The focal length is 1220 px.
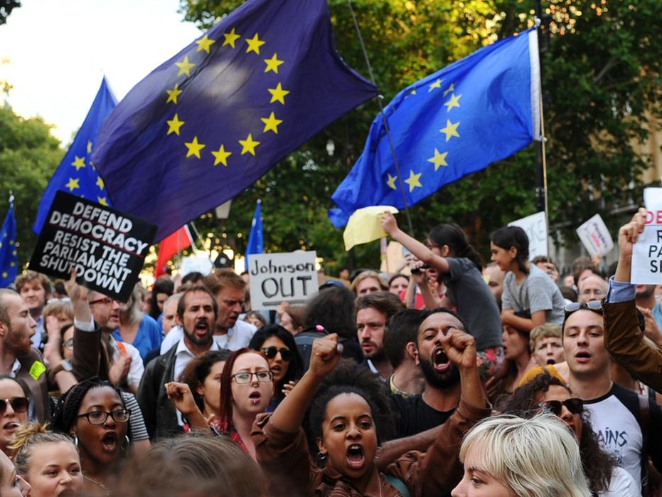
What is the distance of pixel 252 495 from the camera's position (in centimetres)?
207

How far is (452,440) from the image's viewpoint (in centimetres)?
496

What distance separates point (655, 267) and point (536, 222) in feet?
21.5

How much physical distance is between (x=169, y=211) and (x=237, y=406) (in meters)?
3.27

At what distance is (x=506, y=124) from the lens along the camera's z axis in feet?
36.6

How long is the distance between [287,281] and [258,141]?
6.04ft

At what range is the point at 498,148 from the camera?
435 inches

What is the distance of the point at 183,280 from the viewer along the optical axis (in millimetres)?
13614

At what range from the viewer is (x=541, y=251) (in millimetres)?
12579

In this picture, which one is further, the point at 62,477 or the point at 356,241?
the point at 356,241

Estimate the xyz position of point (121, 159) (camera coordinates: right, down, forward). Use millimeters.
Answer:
(-1507, -637, 8849)

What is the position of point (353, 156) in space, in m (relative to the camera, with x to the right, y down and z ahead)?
(0.63, -2.65, 35.12)

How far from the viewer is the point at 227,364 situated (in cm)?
595

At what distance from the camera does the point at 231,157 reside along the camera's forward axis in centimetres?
891

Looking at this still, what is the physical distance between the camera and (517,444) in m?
3.75

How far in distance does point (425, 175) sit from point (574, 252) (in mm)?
54720

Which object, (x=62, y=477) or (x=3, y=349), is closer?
(x=62, y=477)

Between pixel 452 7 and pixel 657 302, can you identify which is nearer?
pixel 657 302

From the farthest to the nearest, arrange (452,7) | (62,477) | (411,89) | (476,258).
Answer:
(452,7) > (411,89) > (476,258) > (62,477)

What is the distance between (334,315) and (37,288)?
4415 millimetres

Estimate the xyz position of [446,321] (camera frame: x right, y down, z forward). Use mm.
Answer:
(571, 361, 6042)

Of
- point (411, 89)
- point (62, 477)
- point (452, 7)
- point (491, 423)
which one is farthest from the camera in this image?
point (452, 7)

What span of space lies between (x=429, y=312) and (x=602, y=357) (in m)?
1.22
